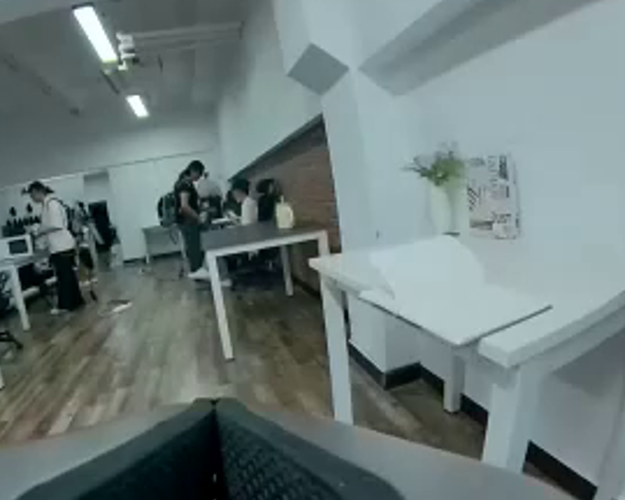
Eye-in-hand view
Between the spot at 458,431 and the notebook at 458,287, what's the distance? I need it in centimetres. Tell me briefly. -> The notebook at 458,287 lies at a distance from the spot at 458,431 of about 95 centimetres.
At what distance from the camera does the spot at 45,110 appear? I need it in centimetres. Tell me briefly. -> The spot at 45,110 appears at a camera distance of 399 centimetres.
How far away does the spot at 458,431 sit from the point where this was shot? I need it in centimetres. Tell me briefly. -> Seen from the camera, the spot at 458,431 lies at a depth of 132 centimetres.
